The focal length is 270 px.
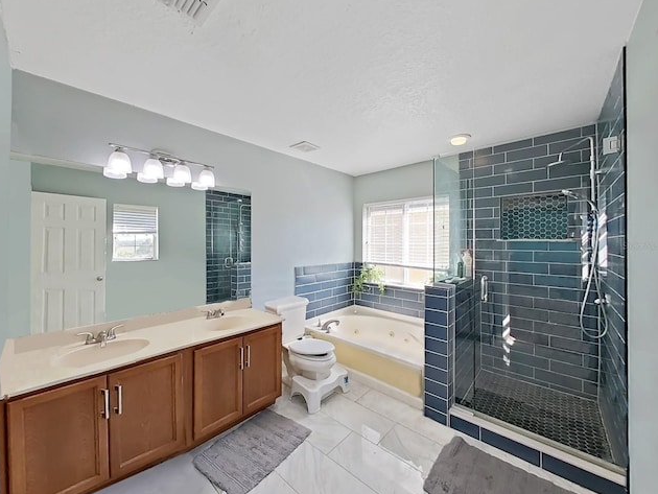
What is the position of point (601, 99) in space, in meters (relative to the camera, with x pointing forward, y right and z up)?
(1.90, 1.92, 1.04)

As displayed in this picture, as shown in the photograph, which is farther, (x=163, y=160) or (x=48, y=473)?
(x=163, y=160)

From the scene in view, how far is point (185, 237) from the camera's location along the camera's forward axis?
2300mm

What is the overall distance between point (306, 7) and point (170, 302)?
84.6 inches

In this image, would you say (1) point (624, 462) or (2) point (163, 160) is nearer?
(1) point (624, 462)

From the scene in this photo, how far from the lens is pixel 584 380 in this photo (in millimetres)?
2395

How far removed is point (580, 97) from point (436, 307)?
1808 millimetres

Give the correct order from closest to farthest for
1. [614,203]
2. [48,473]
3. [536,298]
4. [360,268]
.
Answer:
[48,473] < [614,203] < [536,298] < [360,268]

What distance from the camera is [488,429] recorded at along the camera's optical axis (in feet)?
6.52

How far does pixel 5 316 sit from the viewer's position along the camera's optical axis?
1.32 m

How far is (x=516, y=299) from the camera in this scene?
274 cm

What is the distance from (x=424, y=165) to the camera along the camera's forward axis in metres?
3.34

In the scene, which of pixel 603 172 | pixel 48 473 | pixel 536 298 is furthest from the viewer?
pixel 536 298

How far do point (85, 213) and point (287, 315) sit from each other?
74.1 inches

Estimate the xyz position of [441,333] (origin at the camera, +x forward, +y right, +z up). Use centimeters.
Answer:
(224, 93, -72)

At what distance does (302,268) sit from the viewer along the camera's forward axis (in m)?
3.30

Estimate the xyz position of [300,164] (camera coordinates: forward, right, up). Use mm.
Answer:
(3254, -352, 1001)

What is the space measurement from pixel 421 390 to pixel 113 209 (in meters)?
2.87

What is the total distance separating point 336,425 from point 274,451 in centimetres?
53

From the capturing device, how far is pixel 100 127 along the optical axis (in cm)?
186

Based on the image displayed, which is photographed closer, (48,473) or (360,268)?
(48,473)

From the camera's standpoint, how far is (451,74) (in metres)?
1.59

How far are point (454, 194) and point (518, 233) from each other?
28.7 inches
